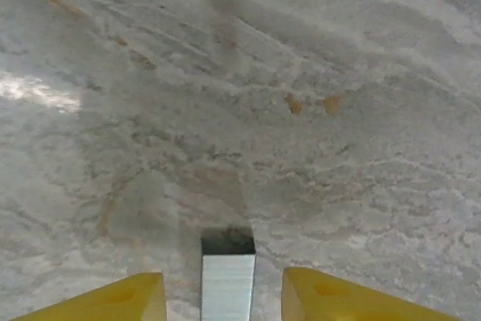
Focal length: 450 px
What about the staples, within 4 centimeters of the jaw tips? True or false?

true

